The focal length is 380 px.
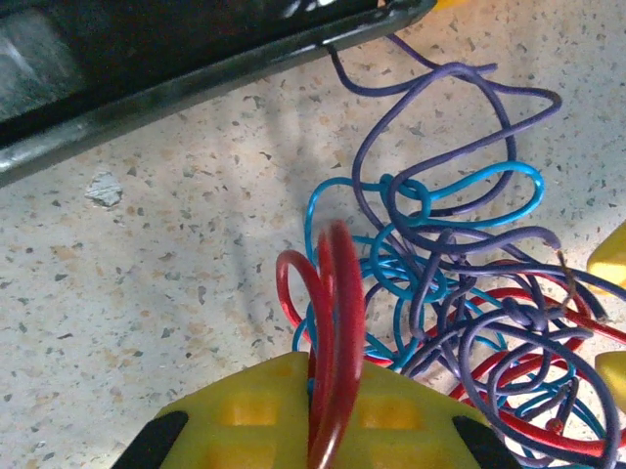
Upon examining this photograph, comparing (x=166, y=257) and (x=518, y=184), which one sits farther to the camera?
(x=518, y=184)

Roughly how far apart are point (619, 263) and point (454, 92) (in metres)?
0.07

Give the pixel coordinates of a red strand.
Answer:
(337,283)

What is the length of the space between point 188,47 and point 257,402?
3.54 inches

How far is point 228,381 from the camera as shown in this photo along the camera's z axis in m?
0.07

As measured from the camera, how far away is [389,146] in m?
0.12

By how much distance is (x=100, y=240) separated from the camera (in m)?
0.10

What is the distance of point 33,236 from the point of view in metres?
0.09

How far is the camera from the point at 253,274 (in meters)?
0.11

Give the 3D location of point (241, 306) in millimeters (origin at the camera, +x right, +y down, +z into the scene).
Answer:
(-21, 21, 109)

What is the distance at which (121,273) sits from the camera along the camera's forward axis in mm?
99

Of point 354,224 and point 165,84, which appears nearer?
point 165,84

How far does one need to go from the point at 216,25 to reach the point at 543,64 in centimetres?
11.6

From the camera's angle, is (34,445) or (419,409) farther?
(34,445)

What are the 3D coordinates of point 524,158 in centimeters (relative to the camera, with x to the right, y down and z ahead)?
(7.7, -2.7, 13.7)

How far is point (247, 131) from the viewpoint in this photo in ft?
0.35

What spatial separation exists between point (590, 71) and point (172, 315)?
0.17 m

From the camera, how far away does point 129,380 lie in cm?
10.1
